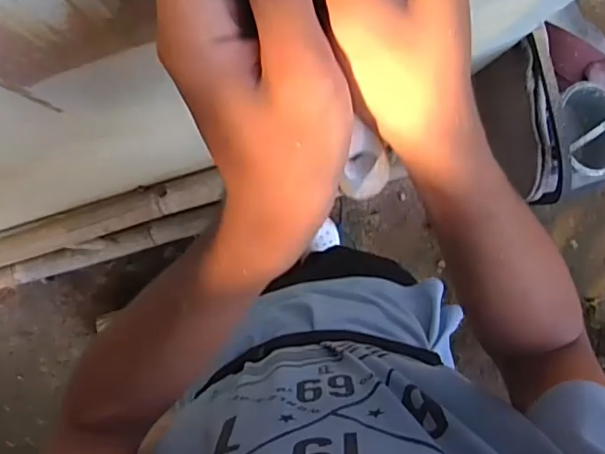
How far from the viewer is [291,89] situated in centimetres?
18.6

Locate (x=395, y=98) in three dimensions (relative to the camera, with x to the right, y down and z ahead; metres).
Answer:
(0.036, -0.047, 0.207)

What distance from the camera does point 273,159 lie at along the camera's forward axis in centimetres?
19.7

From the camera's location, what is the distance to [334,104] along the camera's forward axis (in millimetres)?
194

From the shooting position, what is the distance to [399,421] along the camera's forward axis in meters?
0.362

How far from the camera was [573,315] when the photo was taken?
347mm

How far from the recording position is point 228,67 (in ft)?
0.608

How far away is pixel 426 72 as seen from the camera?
198 mm

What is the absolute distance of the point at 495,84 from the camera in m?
0.909

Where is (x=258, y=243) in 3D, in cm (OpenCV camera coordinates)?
(-1.8, 0.7, 23.0)

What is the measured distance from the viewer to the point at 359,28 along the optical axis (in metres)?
0.185

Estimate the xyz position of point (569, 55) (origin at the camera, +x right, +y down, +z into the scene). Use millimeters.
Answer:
(650, -370, 1176)

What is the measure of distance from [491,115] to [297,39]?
849 millimetres
